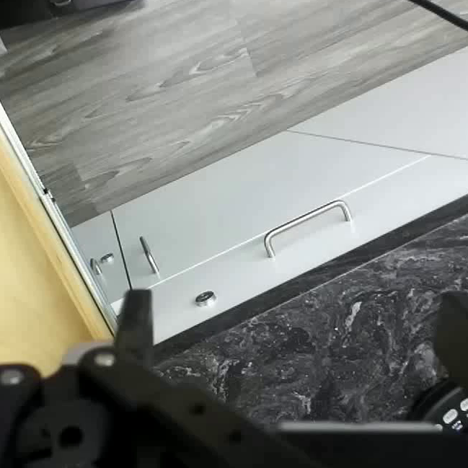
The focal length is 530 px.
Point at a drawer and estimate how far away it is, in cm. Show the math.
Position in the image: (209, 211)
Edges: (124, 251), (359, 143)
Span in pixels = sqrt((359 - 124)^2 + (251 - 143)^2) = 259 px
Real span: about 44.7 cm
Distance = focal length * real span / span in pixels = 530 * 44.7 / 259 = 91.5 cm
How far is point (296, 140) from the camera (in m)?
1.142
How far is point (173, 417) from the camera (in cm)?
8.9
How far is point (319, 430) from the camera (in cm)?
9.7
